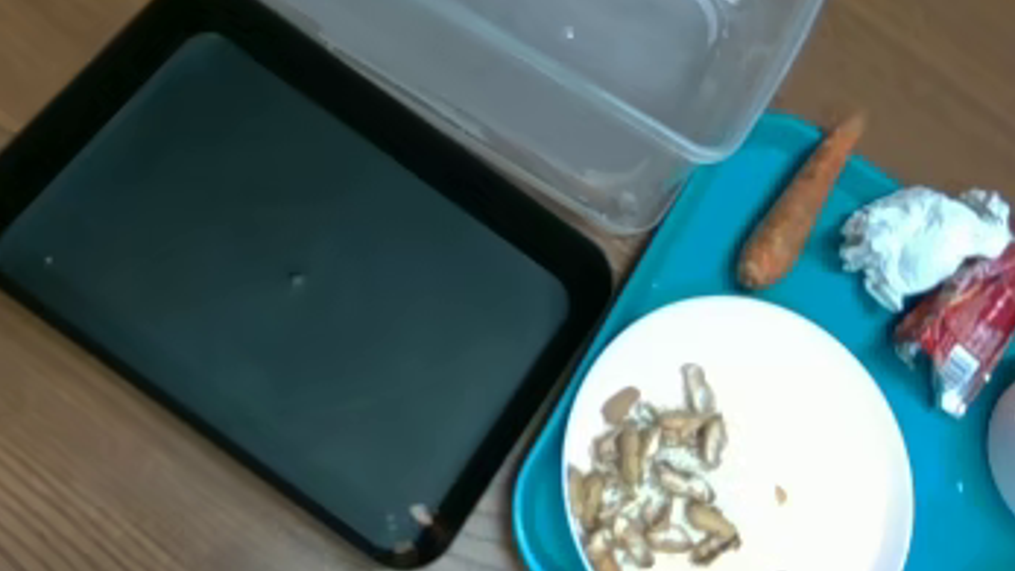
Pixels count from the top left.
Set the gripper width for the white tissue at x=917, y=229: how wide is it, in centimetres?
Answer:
Roughly 5 centimetres.
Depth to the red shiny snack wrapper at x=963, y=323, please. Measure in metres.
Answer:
Roughly 0.51 metres.
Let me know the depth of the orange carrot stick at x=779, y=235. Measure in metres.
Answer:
Roughly 0.51 metres.
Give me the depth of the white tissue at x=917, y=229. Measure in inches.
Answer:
Roughly 20 inches.
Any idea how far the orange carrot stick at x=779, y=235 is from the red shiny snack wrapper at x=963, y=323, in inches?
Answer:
Roughly 4 inches.
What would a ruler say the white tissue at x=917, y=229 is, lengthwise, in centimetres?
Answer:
Roughly 9 centimetres.
